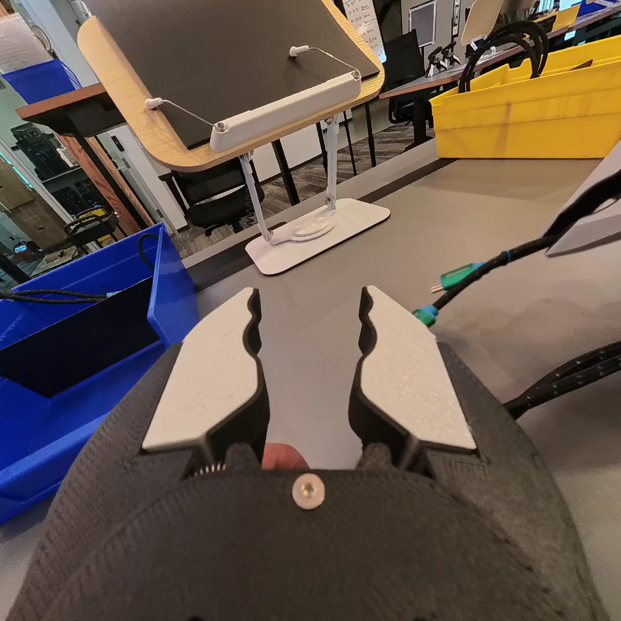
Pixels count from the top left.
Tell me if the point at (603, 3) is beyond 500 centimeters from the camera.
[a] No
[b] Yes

a

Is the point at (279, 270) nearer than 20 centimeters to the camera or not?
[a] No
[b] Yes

a

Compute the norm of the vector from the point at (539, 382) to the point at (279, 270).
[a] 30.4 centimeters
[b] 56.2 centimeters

a

